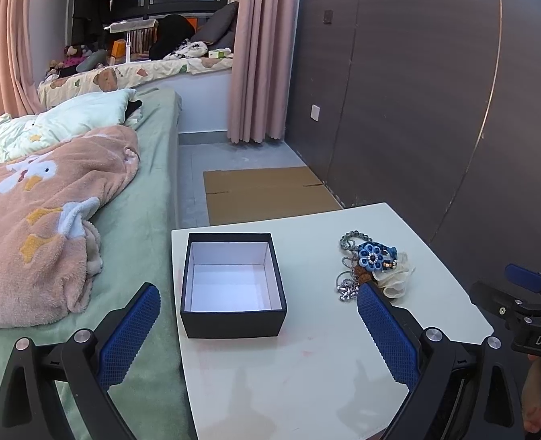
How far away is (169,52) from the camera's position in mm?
1471

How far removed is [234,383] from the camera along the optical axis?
0.22m

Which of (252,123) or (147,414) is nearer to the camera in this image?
(147,414)

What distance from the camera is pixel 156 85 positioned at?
1.39 m

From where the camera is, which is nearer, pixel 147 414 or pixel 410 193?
pixel 147 414

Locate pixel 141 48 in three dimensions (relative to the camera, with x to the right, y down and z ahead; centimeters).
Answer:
(-117.7, -159.2, 166.2)

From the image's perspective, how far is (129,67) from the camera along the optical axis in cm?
124.2

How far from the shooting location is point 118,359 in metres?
0.06

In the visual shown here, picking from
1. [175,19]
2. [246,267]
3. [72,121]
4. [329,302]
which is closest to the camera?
[329,302]

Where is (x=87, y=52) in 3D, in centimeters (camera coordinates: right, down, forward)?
(-178.4, -165.9, 150.8)

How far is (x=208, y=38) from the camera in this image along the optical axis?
1.48 metres

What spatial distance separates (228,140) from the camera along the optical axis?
183.0 cm

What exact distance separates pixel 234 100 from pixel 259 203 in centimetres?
78.6

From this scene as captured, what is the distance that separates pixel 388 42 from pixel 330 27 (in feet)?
1.63

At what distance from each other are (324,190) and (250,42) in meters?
1.07

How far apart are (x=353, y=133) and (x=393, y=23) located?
0.59m

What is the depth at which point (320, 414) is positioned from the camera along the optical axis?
0.640 feet
